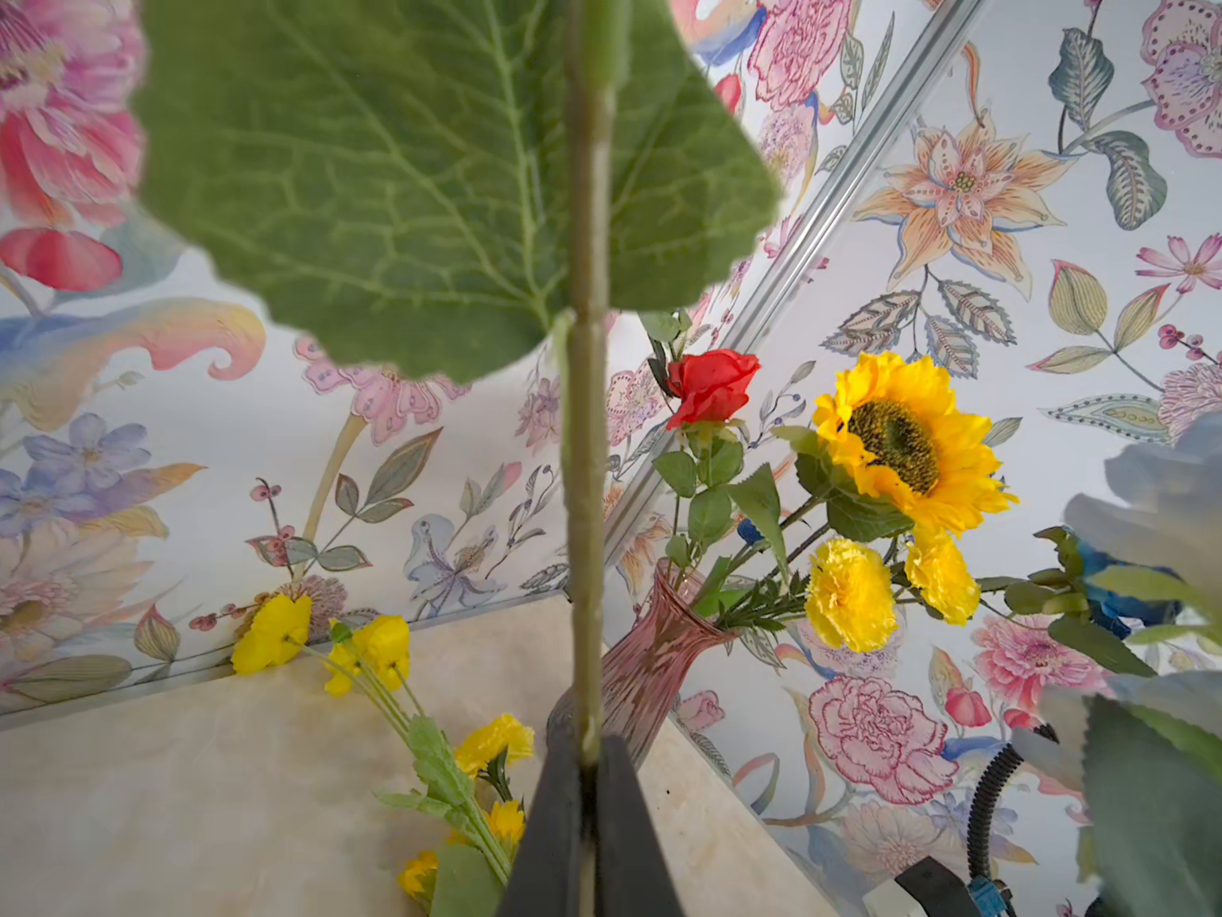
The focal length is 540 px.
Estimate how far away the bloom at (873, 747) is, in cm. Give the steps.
True size ≈ 13.2 cm
Opposite edges: (844, 777), (920, 701)
Apparent size = √((920 − 844)² + (777 − 701)²) = 107 px
Depth = focal length × true size / apparent size = 540 × 13.2 / 107 = 66.6 cm
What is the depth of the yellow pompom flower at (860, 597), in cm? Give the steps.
True size ≈ 6.0 cm
Opposite edges: (807, 588), (893, 603)
Apparent size = √((893 − 807)² + (603 − 588)²) = 87 px
Depth = focal length × true size / apparent size = 540 × 6.0 / 87 = 37.2 cm
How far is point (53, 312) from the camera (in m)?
0.248
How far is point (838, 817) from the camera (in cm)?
67.8
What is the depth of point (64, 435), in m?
0.277
